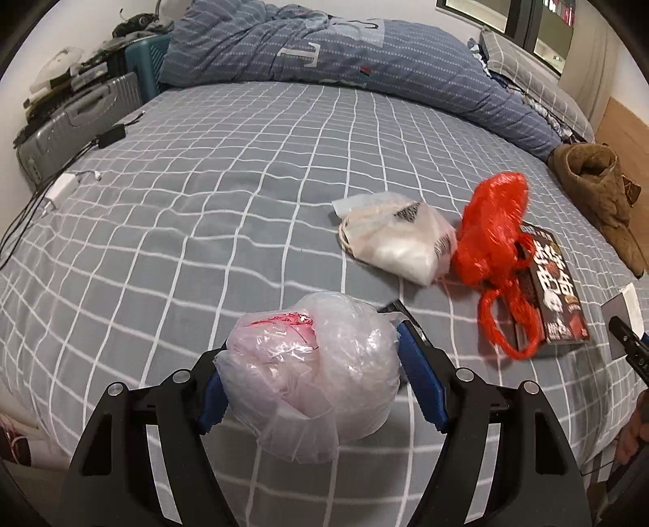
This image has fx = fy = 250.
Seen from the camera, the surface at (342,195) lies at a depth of 26.8 cm.
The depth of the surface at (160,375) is 13.6 cm.
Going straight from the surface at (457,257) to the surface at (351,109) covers 48.8 cm.
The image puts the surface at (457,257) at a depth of 18.3 cm.
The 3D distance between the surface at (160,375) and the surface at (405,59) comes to 86.4 cm.
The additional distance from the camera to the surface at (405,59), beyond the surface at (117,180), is 25.1 cm.
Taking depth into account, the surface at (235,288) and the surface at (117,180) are 29.3 cm apart.
